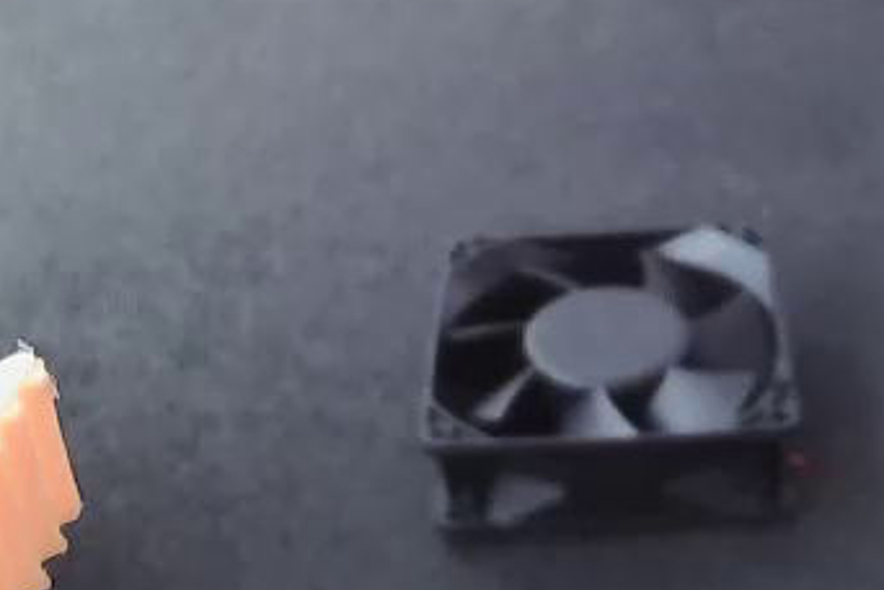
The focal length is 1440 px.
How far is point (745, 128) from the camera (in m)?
0.527
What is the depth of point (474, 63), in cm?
58.4
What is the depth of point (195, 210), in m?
0.498
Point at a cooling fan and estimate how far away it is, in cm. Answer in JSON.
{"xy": [611, 368], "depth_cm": 36.3}
